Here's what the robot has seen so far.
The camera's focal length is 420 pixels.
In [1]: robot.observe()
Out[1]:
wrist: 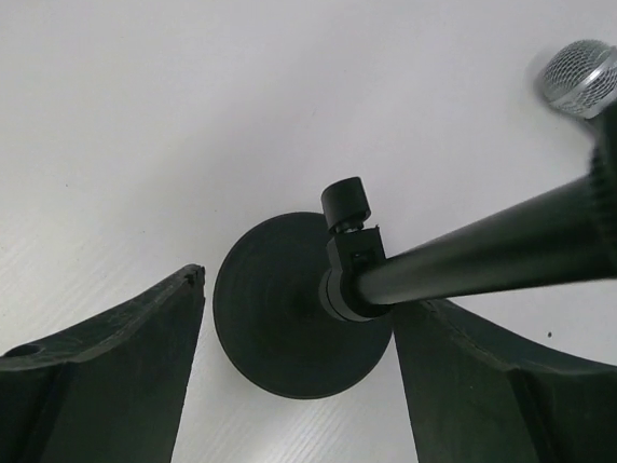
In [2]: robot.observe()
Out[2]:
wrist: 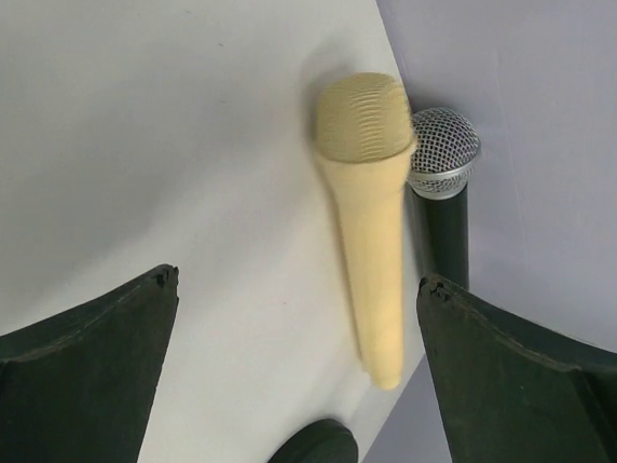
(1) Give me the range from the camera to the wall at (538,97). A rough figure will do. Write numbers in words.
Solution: two hundred nineteen millimetres
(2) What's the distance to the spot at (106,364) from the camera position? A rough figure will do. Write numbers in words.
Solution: ninety-six millimetres
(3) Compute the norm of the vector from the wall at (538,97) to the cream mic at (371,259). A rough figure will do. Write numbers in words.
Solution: one hundred twenty-two millimetres
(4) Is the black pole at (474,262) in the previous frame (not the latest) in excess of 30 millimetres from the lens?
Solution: yep
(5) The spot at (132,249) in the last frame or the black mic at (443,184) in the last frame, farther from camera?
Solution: the black mic at (443,184) in the last frame
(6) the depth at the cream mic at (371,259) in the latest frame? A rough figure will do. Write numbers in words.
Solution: two hundred forty-two millimetres
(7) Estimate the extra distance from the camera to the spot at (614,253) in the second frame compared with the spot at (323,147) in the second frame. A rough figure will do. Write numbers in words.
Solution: seventy-five millimetres
